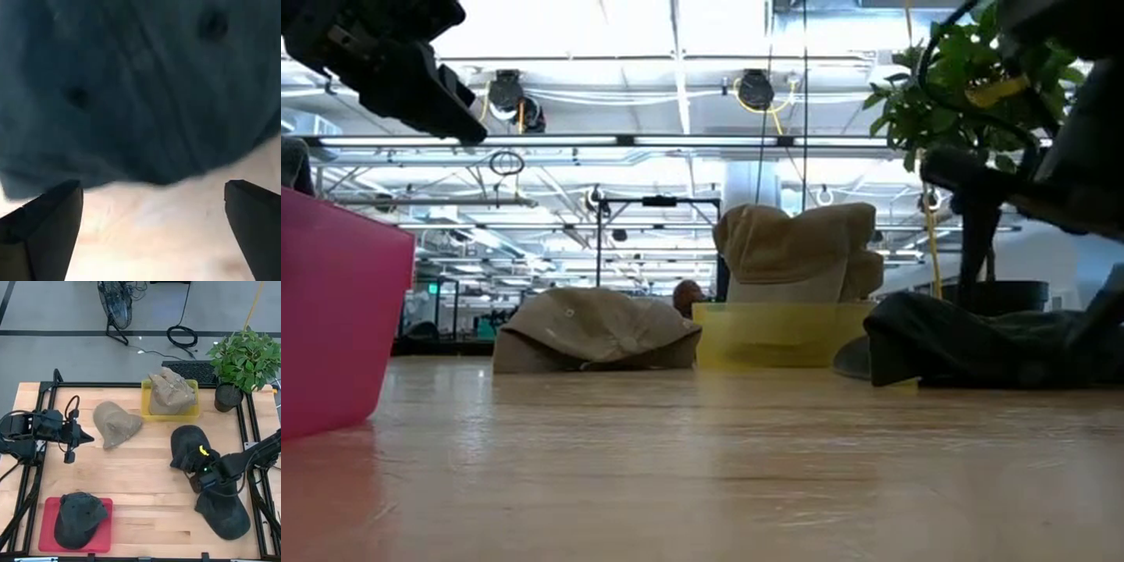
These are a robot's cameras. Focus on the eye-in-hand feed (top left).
- forward gripper travel left to the dark hat at (151,86): 29 millimeters
